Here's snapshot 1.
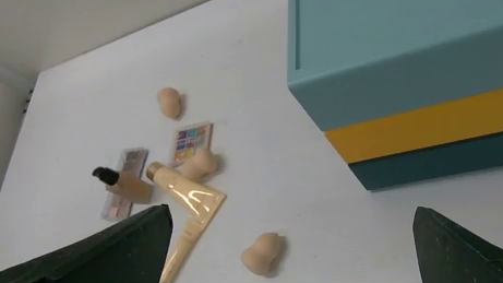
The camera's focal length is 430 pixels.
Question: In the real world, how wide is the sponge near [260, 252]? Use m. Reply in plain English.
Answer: Roughly 0.033 m.

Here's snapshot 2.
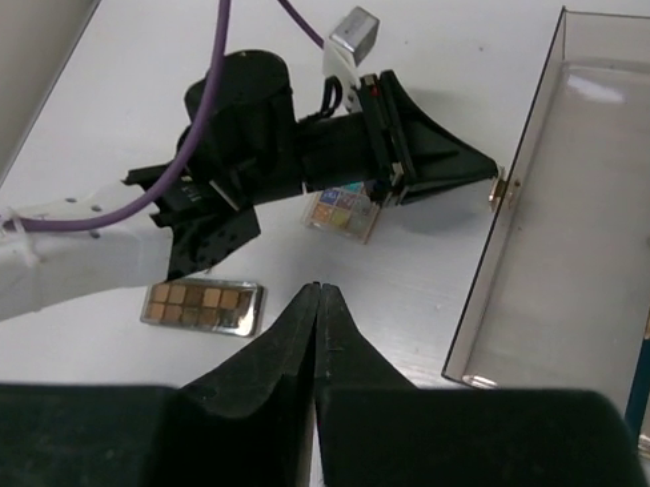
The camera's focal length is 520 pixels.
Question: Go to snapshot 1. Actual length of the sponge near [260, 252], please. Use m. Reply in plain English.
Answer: Estimated 0.051 m.

